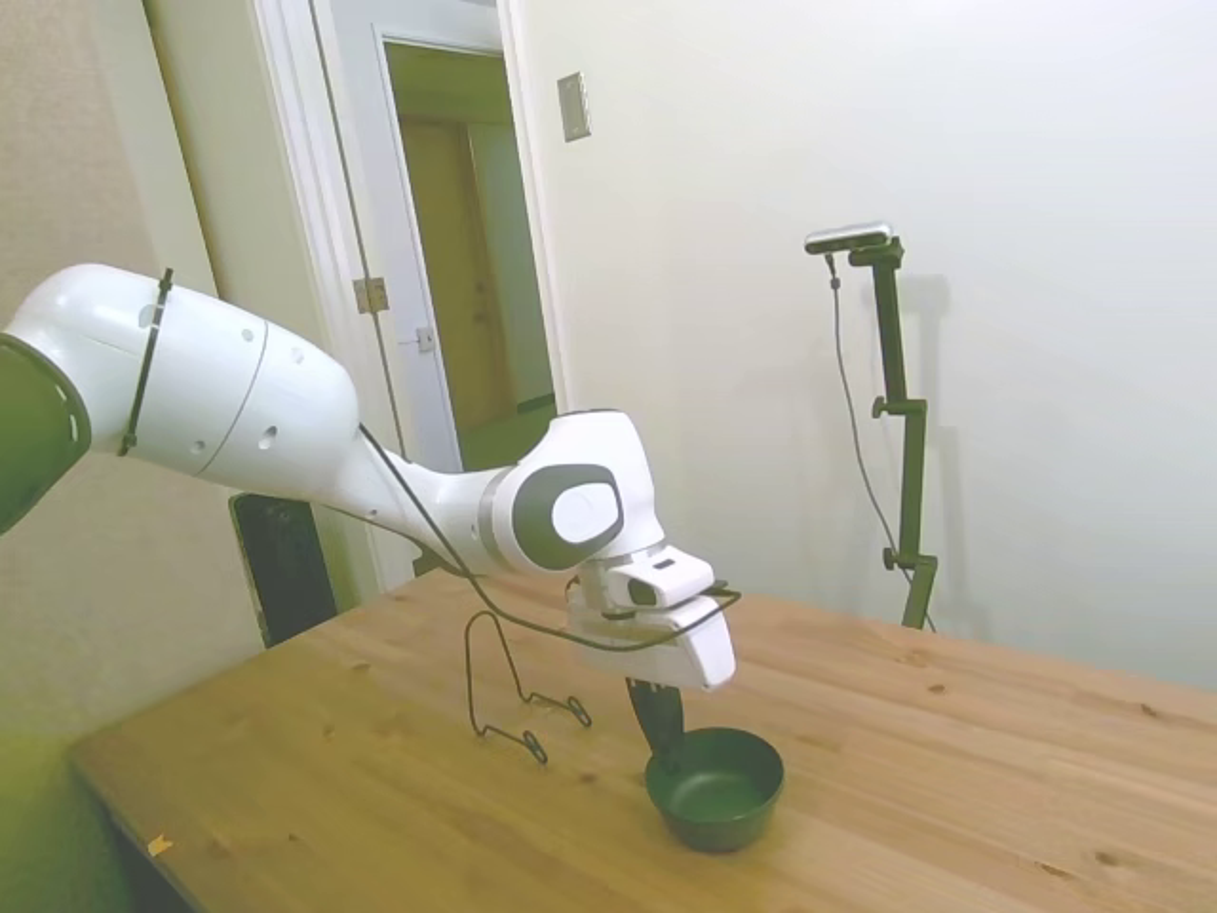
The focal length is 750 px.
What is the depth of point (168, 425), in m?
0.422
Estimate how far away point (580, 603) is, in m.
0.742
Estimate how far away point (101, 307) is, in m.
0.399
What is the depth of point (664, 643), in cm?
65.5
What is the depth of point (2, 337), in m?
0.356
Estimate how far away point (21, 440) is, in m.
0.342
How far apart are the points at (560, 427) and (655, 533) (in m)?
0.128
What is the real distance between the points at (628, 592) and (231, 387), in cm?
35.7
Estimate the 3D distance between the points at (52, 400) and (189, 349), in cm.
7.3
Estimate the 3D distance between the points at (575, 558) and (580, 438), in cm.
10.5
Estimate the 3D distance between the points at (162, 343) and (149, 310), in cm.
2.0
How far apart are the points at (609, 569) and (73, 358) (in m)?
0.416
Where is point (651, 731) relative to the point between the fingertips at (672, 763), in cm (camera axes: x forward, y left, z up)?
-0.4, 2.0, 3.2
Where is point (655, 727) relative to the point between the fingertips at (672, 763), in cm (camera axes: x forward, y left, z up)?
-0.3, 1.6, 3.5
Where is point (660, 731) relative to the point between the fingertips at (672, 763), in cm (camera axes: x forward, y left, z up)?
-1.5, 1.2, 3.6
